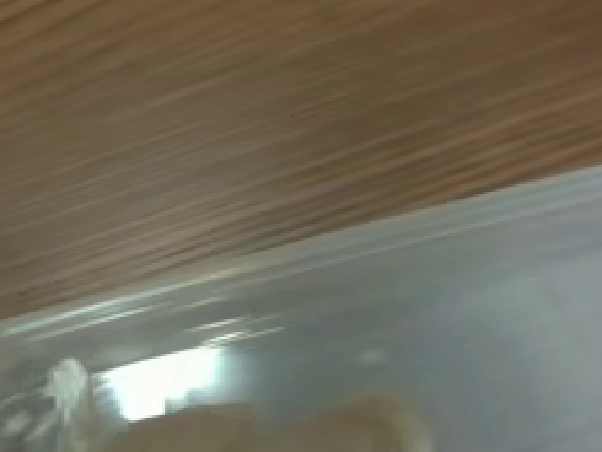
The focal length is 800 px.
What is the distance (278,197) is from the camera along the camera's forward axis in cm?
31.6

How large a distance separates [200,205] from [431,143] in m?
0.093

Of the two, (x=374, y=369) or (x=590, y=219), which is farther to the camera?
(x=590, y=219)

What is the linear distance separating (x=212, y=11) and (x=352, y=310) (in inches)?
5.29

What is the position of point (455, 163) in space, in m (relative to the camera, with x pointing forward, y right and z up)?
(0.328, 0.057, 0.024)

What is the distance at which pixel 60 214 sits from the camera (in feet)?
0.995

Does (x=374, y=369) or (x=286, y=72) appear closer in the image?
(x=374, y=369)

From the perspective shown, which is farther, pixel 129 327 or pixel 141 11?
pixel 141 11

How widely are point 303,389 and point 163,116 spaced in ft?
0.392

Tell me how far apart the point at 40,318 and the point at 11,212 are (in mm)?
44

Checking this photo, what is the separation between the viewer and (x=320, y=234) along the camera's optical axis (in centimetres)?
31.4

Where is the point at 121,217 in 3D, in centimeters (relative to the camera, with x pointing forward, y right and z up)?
(30.6, -7.0, 0.4)

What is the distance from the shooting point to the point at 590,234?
32.4 cm

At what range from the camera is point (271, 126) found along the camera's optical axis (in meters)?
0.322

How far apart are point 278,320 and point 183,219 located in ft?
0.175

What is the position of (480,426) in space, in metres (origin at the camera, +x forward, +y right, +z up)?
(0.301, 0.061, -0.071)

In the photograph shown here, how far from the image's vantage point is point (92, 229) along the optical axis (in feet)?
0.996

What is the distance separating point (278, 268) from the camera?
30.8 centimetres

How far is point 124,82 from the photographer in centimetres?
31.9

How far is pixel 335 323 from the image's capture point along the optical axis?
0.305 m
